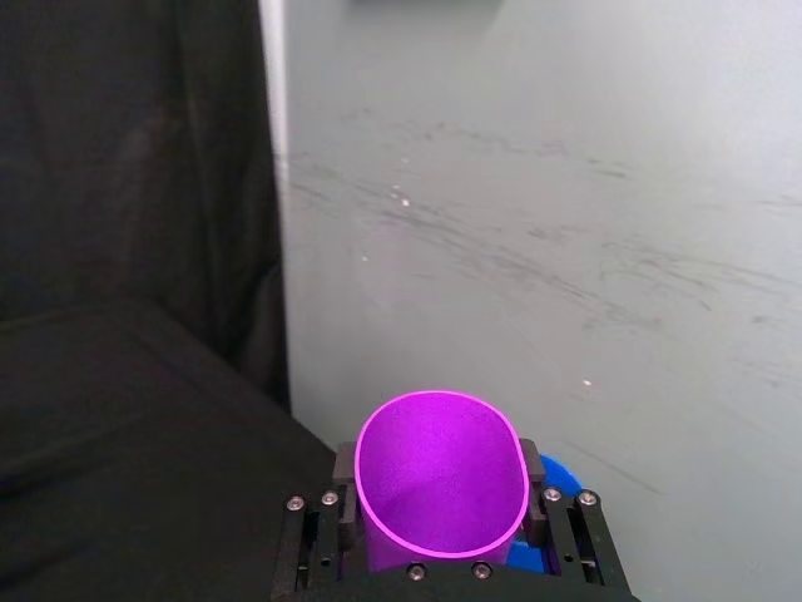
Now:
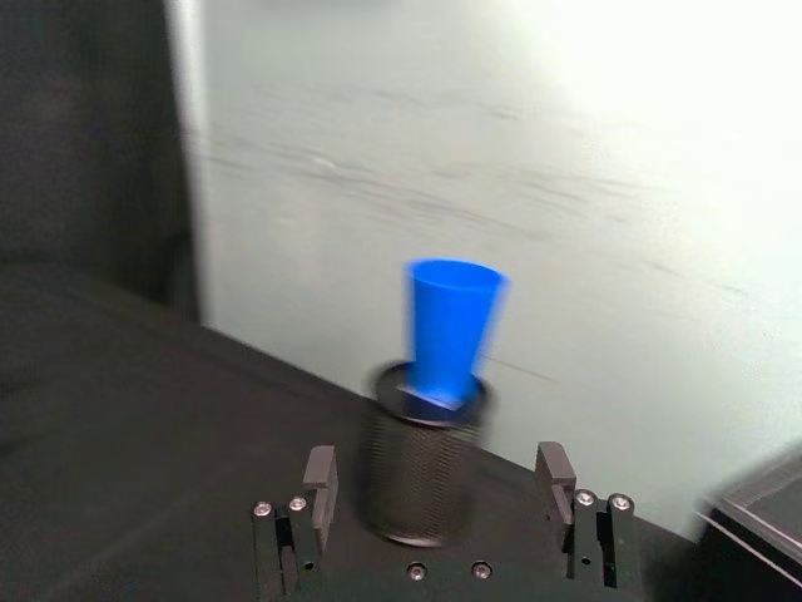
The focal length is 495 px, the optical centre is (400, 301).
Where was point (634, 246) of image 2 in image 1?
[783, 358]
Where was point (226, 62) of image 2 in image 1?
[310, 86]
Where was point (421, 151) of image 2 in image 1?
[513, 204]
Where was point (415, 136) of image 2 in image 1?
[507, 186]
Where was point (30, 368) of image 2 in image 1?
[84, 445]
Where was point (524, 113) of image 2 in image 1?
[644, 174]
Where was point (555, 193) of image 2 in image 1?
[677, 276]
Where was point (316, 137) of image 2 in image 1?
[398, 174]
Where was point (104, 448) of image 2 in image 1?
[129, 574]
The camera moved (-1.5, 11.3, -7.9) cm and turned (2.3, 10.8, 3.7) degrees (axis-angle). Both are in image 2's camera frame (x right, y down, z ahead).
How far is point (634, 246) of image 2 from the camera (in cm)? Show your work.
Match in image 1: (783, 358)
Lens distortion: small
Without the rotation = (783, 358) rotated by (-2.3, -10.8, -3.7) degrees = (656, 351)
Disparity in y = 351 - 246 = 105 px
Pixels from centre = 351 - 301 = 50 px
Depth = (focal length * move down - pixels from centre * move ahead) / disparity = (495 * 11.3 - 50 * (-7.9)) / 105 = (5593.5 - (-395)) / 105 = 5988.5 / 105 = 57.0 cm
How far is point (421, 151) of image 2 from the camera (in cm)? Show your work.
Match in image 1: (513, 204)
Lens distortion: small
Without the rotation = (513, 204) rotated by (-2.3, -10.8, -3.7) degrees = (412, 223)
Disparity in y = 223 - 151 = 72 px
Pixels from centre = 223 - 301 = -78 px
Depth = (focal length * move down - pixels from centre * move ahead) / disparity = (495 * 11.3 - (-78) * (-7.9)) / 72 = (5593.5 - 616.2) / 72 = 4977.3 / 72 = 69.1 cm
